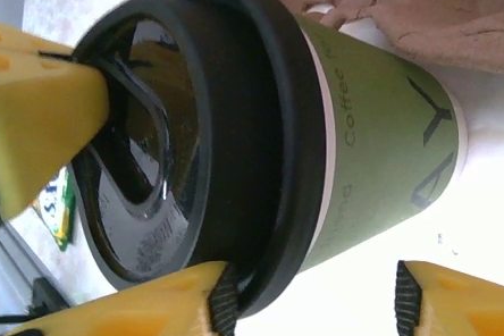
Prompt: If the green packet at (53,204) were moved across to the opposite side of the gripper, which way would it go in the image, left or right?
Response: Right.

Prompt: Would a small rightward shift of the gripper, as seen by the wrist camera, take it toward or away from the green packet at (53,204)?
Response: Away from.

